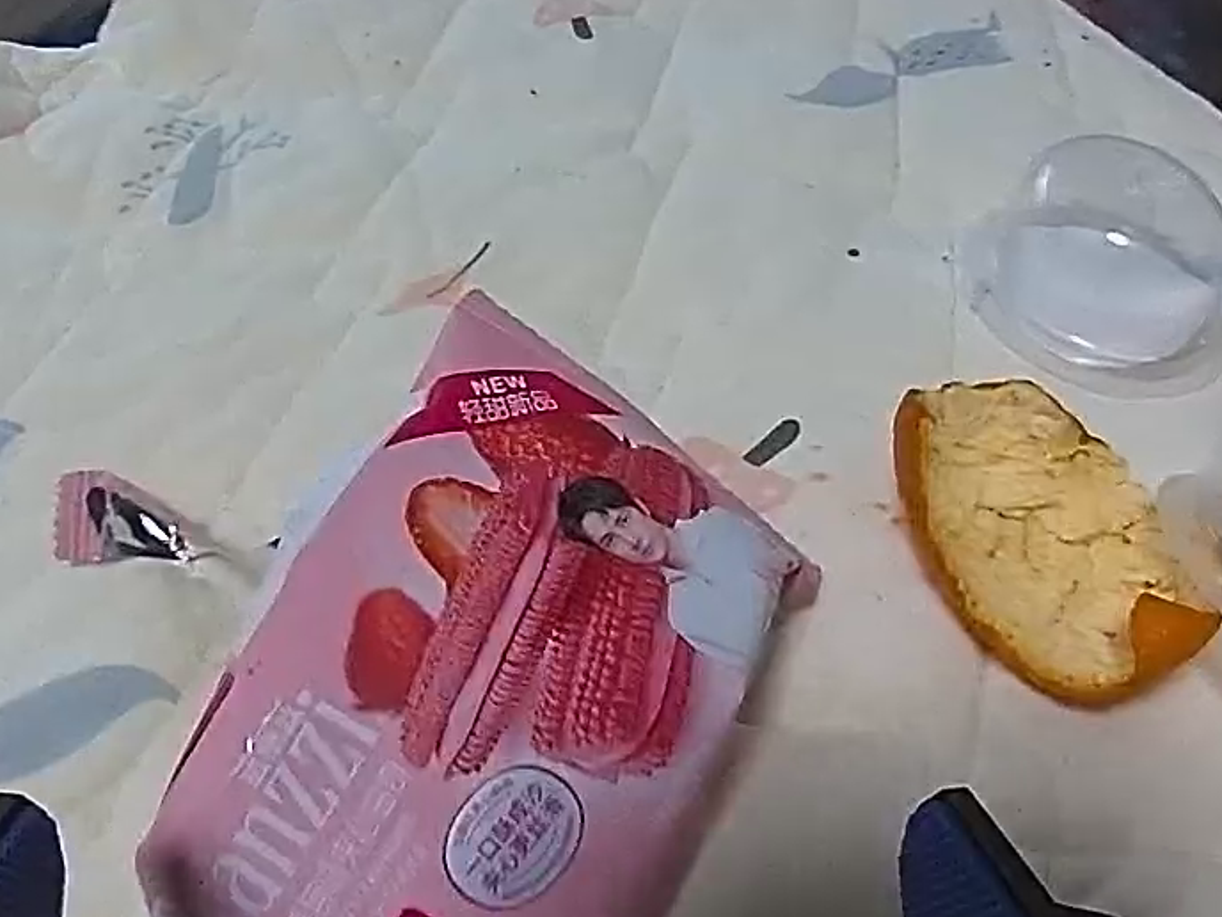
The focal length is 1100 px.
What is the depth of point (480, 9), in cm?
33.6
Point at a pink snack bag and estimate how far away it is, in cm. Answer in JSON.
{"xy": [421, 845], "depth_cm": 13.9}
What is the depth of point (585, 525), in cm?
15.9
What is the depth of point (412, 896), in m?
0.137
